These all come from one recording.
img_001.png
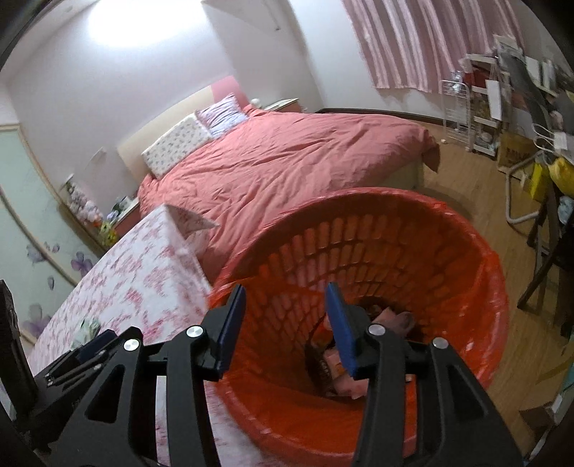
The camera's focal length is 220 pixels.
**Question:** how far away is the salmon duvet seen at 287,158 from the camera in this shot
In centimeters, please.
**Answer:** 99.4 centimeters

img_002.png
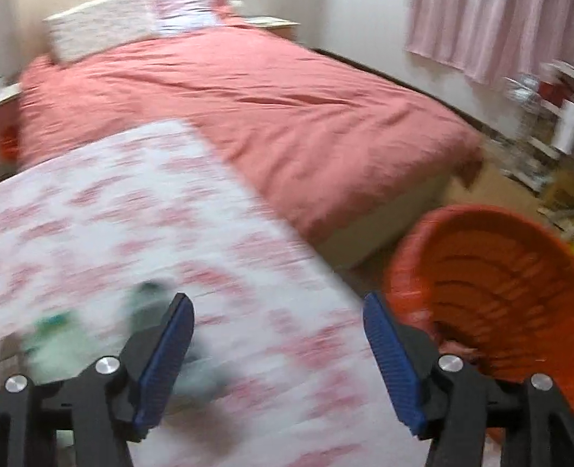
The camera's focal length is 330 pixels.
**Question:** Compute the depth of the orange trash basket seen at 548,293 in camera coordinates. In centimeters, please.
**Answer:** 32.7 centimeters

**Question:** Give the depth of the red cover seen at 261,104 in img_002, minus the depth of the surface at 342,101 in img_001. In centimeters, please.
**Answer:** -142.6 centimeters

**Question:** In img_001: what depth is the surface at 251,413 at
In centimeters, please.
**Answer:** 12.3 centimeters

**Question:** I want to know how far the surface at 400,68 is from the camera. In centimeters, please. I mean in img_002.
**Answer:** 240.5 centimeters

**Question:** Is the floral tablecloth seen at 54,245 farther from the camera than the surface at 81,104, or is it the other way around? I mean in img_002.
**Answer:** the surface at 81,104

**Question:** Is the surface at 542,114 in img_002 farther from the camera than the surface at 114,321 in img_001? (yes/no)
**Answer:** yes

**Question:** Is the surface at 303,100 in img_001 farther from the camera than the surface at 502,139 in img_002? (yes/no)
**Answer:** yes

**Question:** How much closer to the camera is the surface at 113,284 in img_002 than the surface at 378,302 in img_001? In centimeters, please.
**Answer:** 13.3 centimeters

